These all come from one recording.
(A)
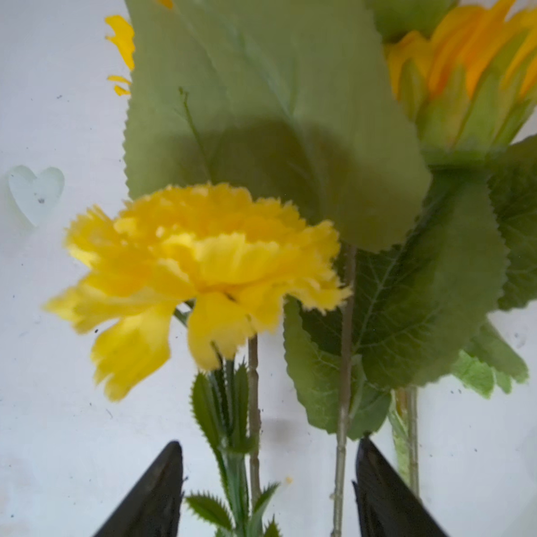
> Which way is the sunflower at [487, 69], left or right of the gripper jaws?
Right.
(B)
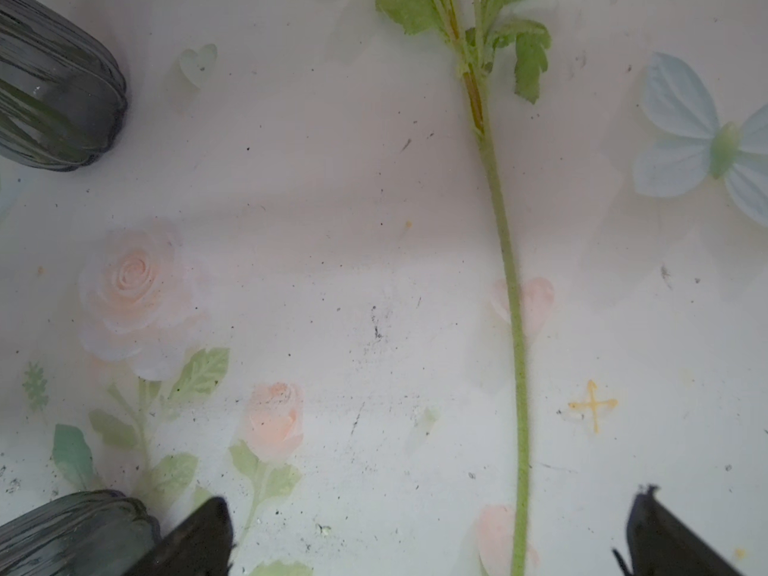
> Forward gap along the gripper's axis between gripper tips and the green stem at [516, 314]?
14.4 cm.
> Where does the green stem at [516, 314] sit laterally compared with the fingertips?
5.1 cm to the right.
